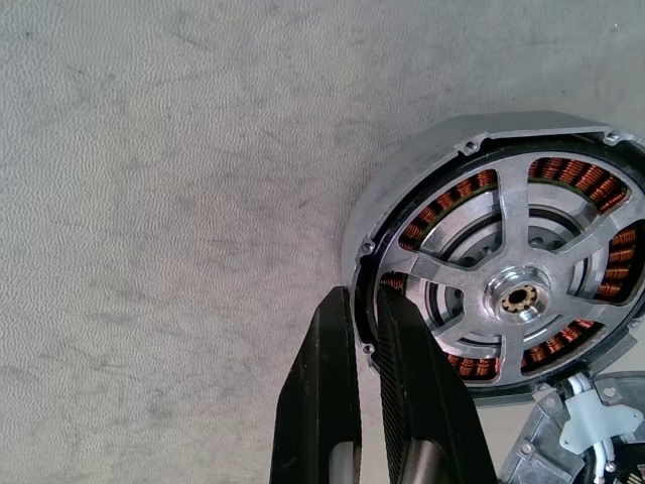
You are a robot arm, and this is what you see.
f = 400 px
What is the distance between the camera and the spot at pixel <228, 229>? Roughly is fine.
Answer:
The range from the camera to the spot at pixel <228, 229> is 12 centimetres.
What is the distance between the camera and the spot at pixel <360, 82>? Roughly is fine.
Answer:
The range from the camera to the spot at pixel <360, 82> is 11 centimetres.
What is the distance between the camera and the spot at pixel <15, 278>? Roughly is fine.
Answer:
The range from the camera to the spot at pixel <15, 278> is 11 centimetres.
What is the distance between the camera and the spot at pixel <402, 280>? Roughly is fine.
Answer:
The range from the camera to the spot at pixel <402, 280> is 10 centimetres.
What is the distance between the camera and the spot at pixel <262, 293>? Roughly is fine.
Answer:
The range from the camera to the spot at pixel <262, 293> is 13 centimetres.
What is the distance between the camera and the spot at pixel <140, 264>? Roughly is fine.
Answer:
The range from the camera to the spot at pixel <140, 264> is 12 centimetres.
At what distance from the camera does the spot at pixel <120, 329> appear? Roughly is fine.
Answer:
The z-distance from the camera to the spot at pixel <120, 329> is 13 centimetres.
